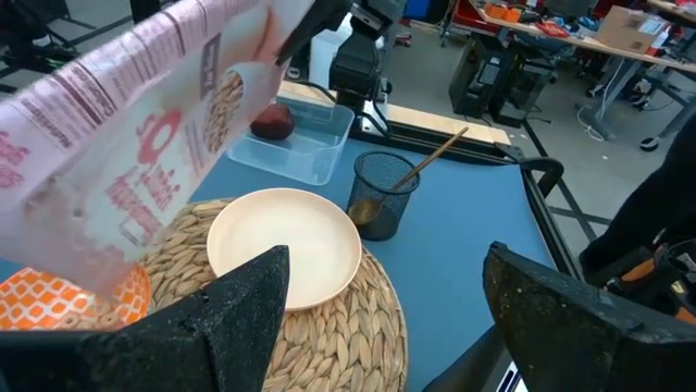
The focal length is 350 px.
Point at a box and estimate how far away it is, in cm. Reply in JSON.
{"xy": [632, 27], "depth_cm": 248.3}
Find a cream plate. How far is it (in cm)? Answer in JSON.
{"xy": [281, 216], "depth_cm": 47.6}
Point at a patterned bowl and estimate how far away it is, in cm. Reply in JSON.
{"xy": [45, 304], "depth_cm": 31.3}
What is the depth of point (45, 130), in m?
0.142
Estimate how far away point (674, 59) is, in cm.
263.1
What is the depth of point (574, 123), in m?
3.067
